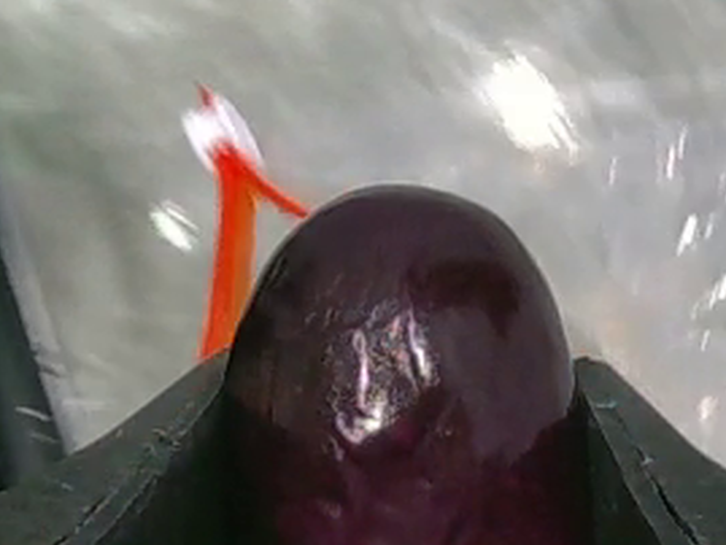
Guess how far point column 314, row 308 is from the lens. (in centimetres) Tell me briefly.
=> Point column 314, row 308 sits about 12.2 cm away.
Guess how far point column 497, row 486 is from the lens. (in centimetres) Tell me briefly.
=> Roughly 11.4 cm.
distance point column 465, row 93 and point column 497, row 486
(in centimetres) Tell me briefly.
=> That's roughly 16.9 cm.
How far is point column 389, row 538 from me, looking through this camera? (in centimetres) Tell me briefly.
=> Its depth is about 11.2 cm.
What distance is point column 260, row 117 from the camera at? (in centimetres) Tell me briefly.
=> 27.4 cm from the camera.
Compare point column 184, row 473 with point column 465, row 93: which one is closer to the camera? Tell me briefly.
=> Point column 184, row 473.
